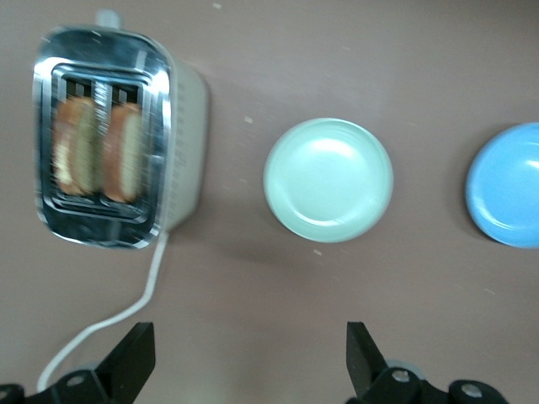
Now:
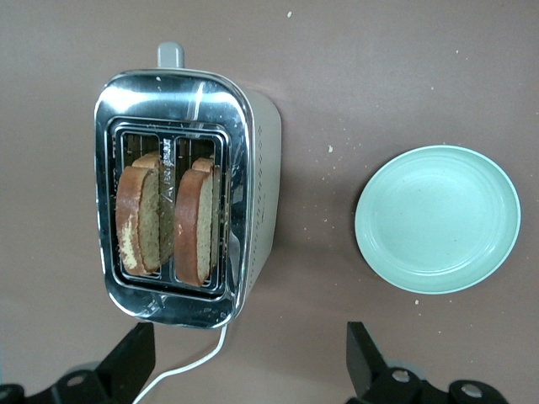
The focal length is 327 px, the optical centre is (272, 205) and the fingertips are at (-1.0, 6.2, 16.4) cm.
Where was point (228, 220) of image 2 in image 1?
[151, 153]
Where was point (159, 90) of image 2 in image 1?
[97, 43]
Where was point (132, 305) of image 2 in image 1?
[65, 228]
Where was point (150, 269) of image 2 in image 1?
[82, 189]
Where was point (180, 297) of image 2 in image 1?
[108, 220]
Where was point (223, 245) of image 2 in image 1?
[146, 175]
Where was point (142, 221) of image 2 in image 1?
[77, 144]
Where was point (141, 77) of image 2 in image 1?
[82, 33]
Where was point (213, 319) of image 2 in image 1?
[136, 239]
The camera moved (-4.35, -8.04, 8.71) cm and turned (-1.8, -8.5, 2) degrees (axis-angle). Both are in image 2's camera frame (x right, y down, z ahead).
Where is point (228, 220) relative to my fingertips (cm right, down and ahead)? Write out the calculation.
Match in image 1: (151, 153)
Lens distortion: small
Without the rotation = (151, 153) rotated by (1.8, 8.5, -2) degrees = (201, 148)
Parallax in y = 148 − 220 = -72 px
Pixels from centre = 148 − 205 = -57 px
Depth = (focal length × move down − pixels from centre × move ahead) ÷ parallax = (327 × (-8.04) − (-57) × 8.71) ÷ (-72) = (-2629.08 − (-496.47)) ÷ (-72) = -2132.61 ÷ (-72) = 29.6 cm
Right of the camera = (x − centre x) × depth ÷ focal length = (228 − 272) × 29.6 ÷ 327 = -4.0 cm
Down from the camera = (y − centre y) × depth ÷ focal length = (220 − 205) × 29.6 ÷ 327 = 1.4 cm
Offset = (right, down, depth) − fingertips = (-4.0, 1.4, 29.6) − (-1.0, 6.2, 16.4) = (-3.0, -4.8, 13.2) cm
Would the fingertips close on that exact spot? no
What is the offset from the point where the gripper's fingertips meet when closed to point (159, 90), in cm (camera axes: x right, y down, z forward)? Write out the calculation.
Match in image 1: (97, 43)
Lens distortion: small
Without the rotation = (97, 43) rotated by (1.8, 8.5, -2) degrees = (148, 46)
Parallax in y = 46 − 90 = -44 px
Pixels from centre = 46 − 205 = -159 px
Depth = (focal length × move down − pixels from centre × move ahead) ÷ parallax = (327 × (-8.04) − (-159) × 8.71) ÷ (-44) = (-2629.08 − (-1384.89)) ÷ (-44) = -1244.19 ÷ (-44) = 28.3 cm
Right of the camera = (x − centre x) × depth ÷ focal length = (159 − 272) × 28.3 ÷ 327 = -9.8 cm
Down from the camera = (y − centre y) × depth ÷ focal length = (90 − 205) × 28.3 ÷ 327 = -10.0 cm
Offset = (right, down, depth) − fingertips = (-9.8, -10.0, 28.3) − (-1.0, 6.2, 16.4) = (-8.8, -16.2, 11.9) cm
Would the fingertips close on that exact spot? no
